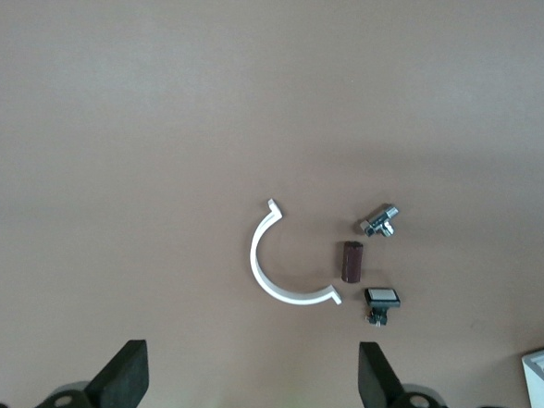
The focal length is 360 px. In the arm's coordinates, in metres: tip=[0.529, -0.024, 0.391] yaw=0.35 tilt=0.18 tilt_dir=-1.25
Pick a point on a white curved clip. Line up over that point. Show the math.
White curved clip: pixel (327, 293)
Going straight down, the gripper lands at: (269, 197)
Gap right in the picture ≈ 0.089 m
Gap up in the picture ≈ -0.158 m
Picture right, in the arm's axes = (cos(yaw), sin(yaw)) = (cos(0.35), sin(0.35)) = (0.939, 0.343)
Picture up, in the arm's axes = (-sin(yaw), cos(yaw)) = (-0.343, 0.939)
Move = gap right × picture right + gap up × picture up = 0.089 × (0.939, 0.343) + (-0.158) × (-0.343, 0.939) = (0.138, -0.118) m
Goal = tip + move = (0.529, -0.024) + (0.138, -0.118) = (0.667, -0.142) m
Length of the move = √(0.138² + (-0.118)²) = 0.182 m
Lined up to begin with (within 0.02 m)? 0.182 ≥ 0.02, so no
